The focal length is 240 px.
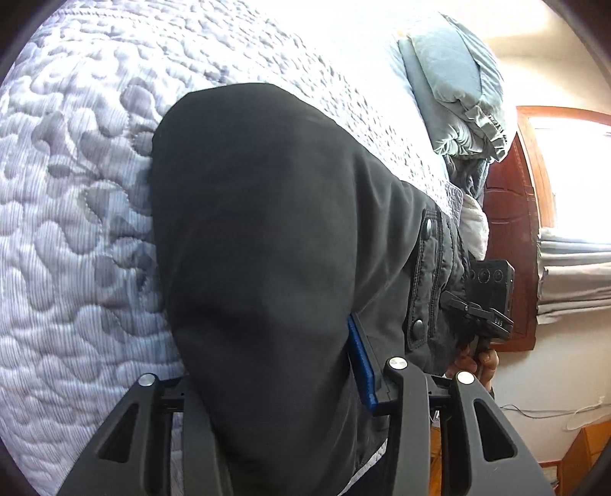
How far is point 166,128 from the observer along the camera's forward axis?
3.51 inches

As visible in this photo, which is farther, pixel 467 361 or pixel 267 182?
pixel 467 361

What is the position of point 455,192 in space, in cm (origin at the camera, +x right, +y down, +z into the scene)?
(60.6, -26.6, 78.0)

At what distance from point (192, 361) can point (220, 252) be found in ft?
0.134

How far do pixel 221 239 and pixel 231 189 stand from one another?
0.018 meters

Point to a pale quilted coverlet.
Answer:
(69, 214)

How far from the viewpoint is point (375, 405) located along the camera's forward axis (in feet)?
0.202

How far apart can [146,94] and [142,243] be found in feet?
0.314

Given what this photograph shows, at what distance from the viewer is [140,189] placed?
0.328ft

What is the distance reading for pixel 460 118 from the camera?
25.21 inches

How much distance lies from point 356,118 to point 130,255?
0.351 meters

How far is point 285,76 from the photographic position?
194 millimetres

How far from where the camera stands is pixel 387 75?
480 mm

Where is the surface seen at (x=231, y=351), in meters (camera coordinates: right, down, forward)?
(-0.024, 0.030, 0.069)

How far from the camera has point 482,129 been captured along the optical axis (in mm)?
630

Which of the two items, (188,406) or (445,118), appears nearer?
(188,406)

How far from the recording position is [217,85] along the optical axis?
0.133m
